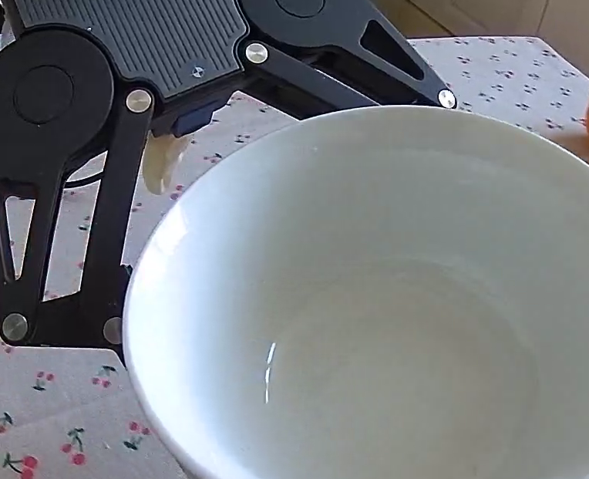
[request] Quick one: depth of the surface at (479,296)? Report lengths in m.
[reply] 0.134 m.
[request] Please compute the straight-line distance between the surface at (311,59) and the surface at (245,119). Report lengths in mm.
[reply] 245 mm.
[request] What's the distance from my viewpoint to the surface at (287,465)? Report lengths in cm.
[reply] 11.5 cm.
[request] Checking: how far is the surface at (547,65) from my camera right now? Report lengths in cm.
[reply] 52.5 cm.
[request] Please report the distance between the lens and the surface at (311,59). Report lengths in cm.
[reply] 18.0 cm.
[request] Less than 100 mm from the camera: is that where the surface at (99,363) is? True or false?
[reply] False.
